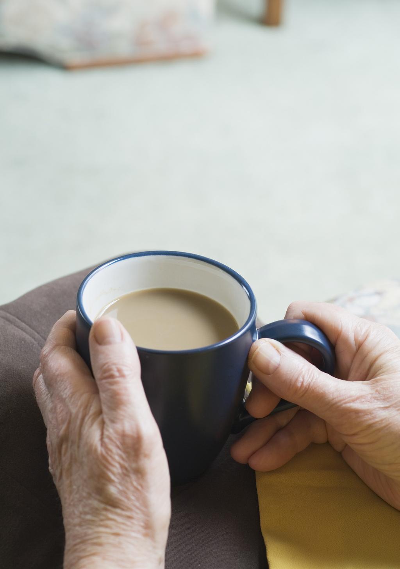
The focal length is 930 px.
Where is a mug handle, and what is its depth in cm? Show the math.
Location: (284, 337)
Endpoints: (235, 433), (312, 323)
Apparent size = √((312 - 235)² + (433 - 323)²) = 134 px
Physical size ≈ 6.7 cm
Distance from the camera = focal length · physical size / apparent size = 930 · 6.7 / 134 = 46.5 cm
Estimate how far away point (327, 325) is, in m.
0.494
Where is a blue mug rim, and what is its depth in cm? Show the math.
Location: (187, 255)
Endpoints: (82, 282), (256, 310)
Apparent size = √((256 - 82)² + (310 - 282)²) = 176 px
Physical size ≈ 8.7 cm
Distance from the camera = focal length · physical size / apparent size = 930 · 8.7 / 176 = 46.0 cm
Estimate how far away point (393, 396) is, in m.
0.466
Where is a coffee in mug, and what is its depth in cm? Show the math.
Location: (172, 318)
Endpoints: (102, 310), (238, 326)
Apparent size = √((238 - 102)² + (326 - 310)²) = 137 px
Physical size ≈ 7.2 cm
Distance from the camera = focal length · physical size / apparent size = 930 · 7.2 / 137 = 48.9 cm
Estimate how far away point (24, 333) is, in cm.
54.0
